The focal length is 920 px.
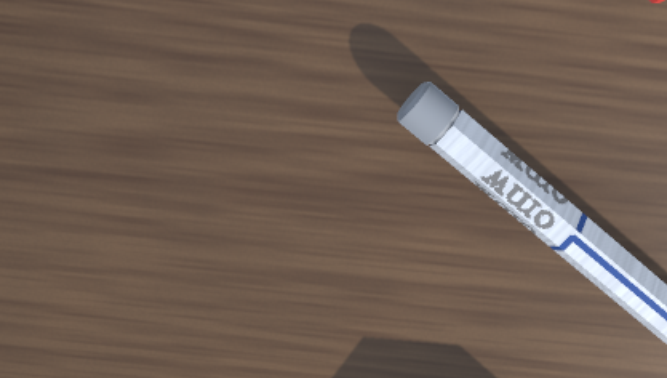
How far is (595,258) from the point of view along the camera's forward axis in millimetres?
196

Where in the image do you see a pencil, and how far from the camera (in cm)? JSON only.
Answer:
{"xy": [554, 220], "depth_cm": 19.4}

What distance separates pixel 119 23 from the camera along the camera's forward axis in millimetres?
204

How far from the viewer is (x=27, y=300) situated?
23.3 centimetres

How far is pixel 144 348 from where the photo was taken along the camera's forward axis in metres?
0.234

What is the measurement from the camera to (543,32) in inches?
7.49

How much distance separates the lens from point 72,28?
206mm

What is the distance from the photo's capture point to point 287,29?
199 mm

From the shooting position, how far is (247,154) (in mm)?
211
